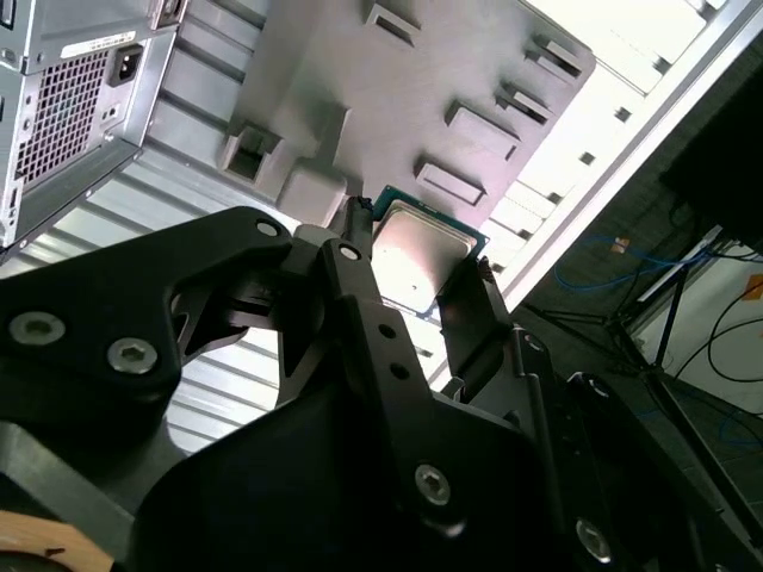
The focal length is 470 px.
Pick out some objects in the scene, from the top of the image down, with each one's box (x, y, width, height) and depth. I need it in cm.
1. silver metal computer case: [0, 0, 187, 253]; 25.5 cm
2. blue cable: [553, 236, 160, 56]; 142.4 cm
3. black tripod stand: [522, 266, 239, 264]; 118.0 cm

